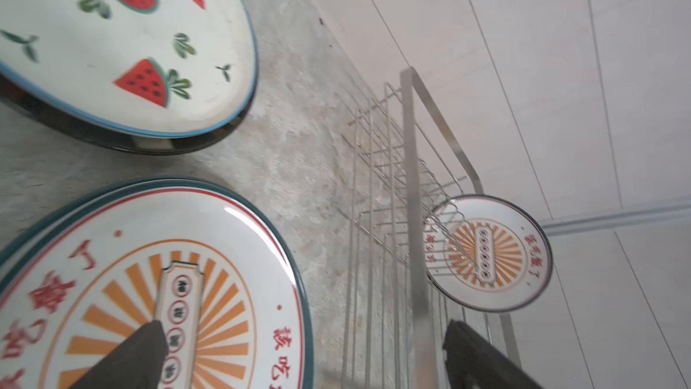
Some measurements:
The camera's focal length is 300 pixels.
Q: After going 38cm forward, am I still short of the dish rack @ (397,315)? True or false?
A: false
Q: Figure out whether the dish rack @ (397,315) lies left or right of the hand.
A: Right.
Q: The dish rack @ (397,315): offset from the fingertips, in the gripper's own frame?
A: 12.7cm right, 25.5cm down, 20.9cm forward.
